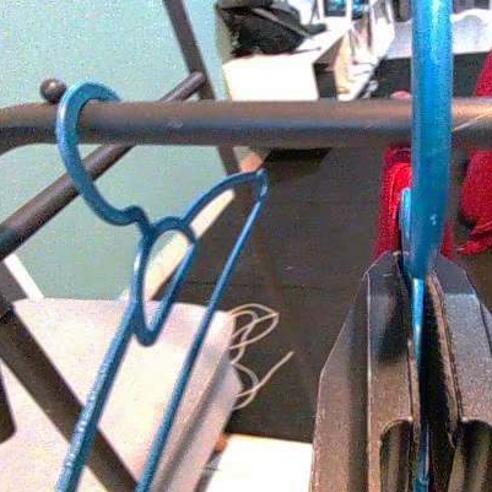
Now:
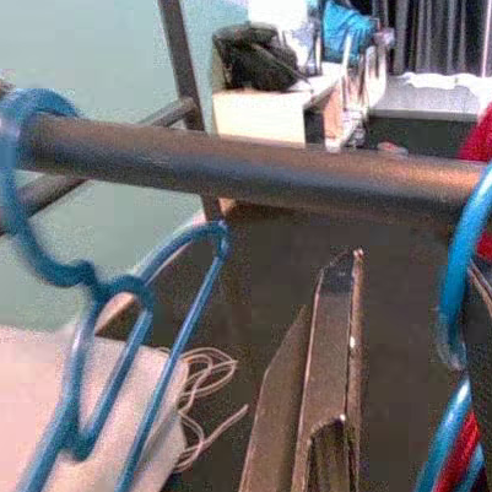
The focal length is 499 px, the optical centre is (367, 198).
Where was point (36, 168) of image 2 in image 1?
[93, 141]
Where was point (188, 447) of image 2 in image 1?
[244, 391]
